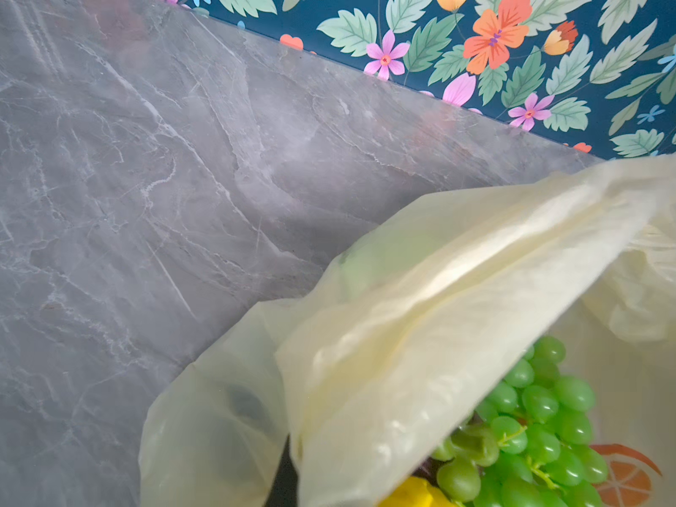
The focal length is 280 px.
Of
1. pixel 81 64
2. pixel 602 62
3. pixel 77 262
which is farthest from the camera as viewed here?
pixel 602 62

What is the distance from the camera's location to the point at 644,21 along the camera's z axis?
37.9cm

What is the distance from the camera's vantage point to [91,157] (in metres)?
0.209

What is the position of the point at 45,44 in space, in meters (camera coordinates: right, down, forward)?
(-0.270, -0.180, 0.241)

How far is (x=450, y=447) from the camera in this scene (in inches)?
5.82

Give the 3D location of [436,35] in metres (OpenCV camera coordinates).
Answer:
(0.127, -0.267, 0.386)

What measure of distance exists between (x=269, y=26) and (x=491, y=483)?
0.490 meters

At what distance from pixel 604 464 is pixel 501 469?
72 mm

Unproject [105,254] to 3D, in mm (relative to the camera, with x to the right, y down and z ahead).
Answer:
(-160, 0, 182)

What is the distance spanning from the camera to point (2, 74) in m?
0.214

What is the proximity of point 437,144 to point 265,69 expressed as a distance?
0.224 meters

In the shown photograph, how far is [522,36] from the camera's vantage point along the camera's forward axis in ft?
1.272

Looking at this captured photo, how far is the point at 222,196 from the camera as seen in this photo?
23.2cm

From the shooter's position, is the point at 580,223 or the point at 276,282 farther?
the point at 276,282

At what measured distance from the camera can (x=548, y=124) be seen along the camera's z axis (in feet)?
1.600

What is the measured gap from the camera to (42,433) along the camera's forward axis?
0.442 feet

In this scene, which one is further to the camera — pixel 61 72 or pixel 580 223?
pixel 61 72

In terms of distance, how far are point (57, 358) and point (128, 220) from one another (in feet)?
0.305

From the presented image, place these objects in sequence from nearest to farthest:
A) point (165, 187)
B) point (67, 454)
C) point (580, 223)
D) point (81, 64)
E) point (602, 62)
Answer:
point (580, 223), point (67, 454), point (165, 187), point (81, 64), point (602, 62)

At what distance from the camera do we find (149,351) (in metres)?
0.167

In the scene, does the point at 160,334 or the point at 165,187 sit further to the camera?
the point at 165,187

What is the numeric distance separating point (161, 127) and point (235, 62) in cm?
12.6

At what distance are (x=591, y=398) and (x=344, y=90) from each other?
1.153ft
